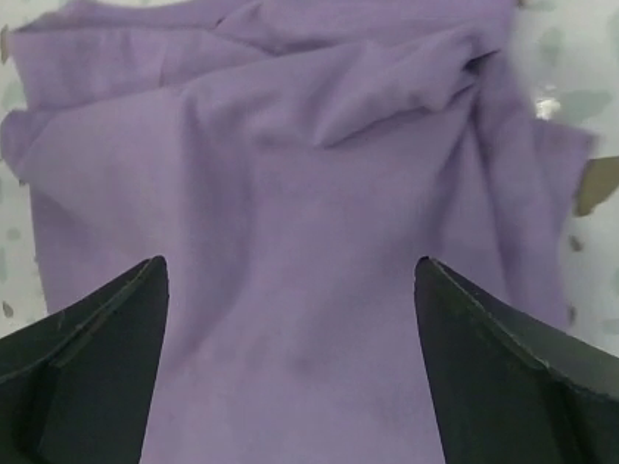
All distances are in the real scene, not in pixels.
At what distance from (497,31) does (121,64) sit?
0.176 metres

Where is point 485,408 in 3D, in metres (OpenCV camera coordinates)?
(0.029, 0.029, 0.097)

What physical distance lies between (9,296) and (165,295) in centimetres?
25.2

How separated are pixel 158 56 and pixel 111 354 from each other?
196 mm

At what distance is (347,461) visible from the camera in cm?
24.5

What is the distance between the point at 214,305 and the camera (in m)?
0.254

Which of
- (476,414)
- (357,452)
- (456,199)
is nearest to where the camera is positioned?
(476,414)

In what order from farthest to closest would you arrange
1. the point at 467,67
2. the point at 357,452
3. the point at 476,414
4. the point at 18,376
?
the point at 357,452
the point at 467,67
the point at 476,414
the point at 18,376

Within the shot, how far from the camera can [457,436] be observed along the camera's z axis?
11.4 centimetres

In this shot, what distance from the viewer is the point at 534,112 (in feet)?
0.705

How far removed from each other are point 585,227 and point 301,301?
11.2cm

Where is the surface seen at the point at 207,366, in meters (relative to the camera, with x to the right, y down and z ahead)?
(-0.047, 0.061, 0.268)

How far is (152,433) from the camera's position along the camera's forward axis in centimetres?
29.2

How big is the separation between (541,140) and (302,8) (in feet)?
0.344

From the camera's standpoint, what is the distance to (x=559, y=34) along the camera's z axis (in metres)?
0.207

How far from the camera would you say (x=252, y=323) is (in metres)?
0.252

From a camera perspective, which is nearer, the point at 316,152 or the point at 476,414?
the point at 476,414

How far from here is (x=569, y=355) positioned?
8.6 cm

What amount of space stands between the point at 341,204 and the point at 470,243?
0.050 m

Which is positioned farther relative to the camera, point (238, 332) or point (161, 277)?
point (238, 332)

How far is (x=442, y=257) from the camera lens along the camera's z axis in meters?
0.217

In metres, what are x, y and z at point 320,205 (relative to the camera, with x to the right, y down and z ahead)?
(0.004, -0.011, 0.229)

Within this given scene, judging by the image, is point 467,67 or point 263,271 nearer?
point 467,67
